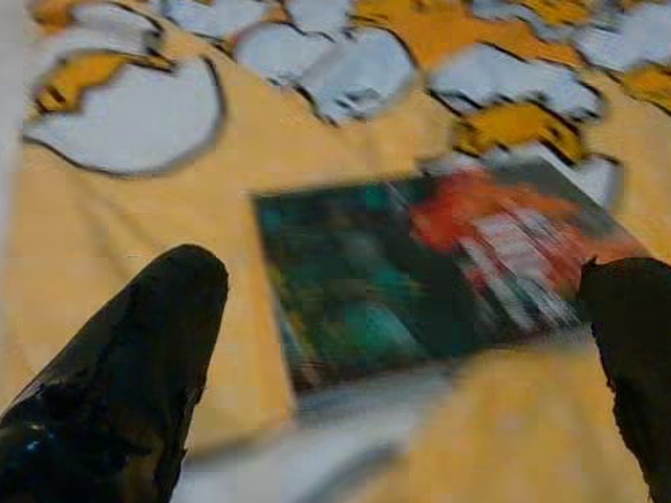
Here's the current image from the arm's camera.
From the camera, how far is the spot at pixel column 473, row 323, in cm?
Approximately 24.5 centimeters.
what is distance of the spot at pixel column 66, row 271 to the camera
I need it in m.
About 0.253 meters from the camera.
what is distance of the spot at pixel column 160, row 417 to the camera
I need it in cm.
Roughly 7.3 centimeters.
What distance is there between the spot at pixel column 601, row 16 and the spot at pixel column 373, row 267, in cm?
~38.5 centimeters
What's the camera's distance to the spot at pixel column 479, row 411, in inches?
Estimated at 8.4 inches.
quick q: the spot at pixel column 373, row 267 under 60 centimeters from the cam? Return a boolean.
True
